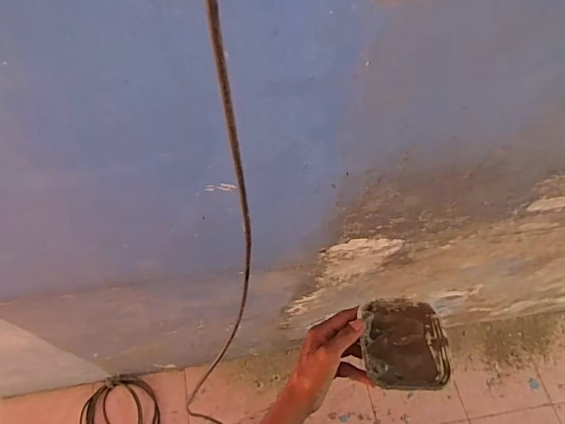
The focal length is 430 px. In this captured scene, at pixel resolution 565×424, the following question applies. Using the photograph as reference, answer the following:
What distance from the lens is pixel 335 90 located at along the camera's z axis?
0.399 meters

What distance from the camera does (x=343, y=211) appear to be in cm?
61.6

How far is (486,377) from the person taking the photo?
1.465 metres

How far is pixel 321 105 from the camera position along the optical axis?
0.412 meters

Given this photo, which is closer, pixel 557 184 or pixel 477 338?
pixel 557 184

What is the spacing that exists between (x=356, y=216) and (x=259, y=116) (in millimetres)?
293

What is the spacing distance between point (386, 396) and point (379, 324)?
94.3 cm

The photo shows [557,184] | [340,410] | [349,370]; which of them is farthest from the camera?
[340,410]

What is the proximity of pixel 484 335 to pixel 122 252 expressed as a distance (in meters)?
1.377

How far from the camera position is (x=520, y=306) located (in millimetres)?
1384

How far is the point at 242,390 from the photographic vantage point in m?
1.352

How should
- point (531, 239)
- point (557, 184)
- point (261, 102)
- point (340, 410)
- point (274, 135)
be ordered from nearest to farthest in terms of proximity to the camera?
point (261, 102)
point (274, 135)
point (557, 184)
point (531, 239)
point (340, 410)

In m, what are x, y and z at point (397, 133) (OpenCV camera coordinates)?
(0.125, -0.086, 0.476)

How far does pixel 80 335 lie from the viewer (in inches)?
36.62

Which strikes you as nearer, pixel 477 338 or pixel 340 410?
pixel 340 410

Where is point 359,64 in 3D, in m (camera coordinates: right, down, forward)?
(0.066, -0.128, 0.374)

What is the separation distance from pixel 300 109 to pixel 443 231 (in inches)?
17.92

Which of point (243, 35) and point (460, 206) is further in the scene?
point (460, 206)

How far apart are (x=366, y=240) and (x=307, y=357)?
0.857 ft

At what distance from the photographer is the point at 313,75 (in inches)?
14.73

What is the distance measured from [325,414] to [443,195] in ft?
3.183

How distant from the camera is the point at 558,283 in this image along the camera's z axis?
1229 mm

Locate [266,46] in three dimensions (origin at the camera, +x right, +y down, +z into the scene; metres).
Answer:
(-0.013, -0.131, 0.337)
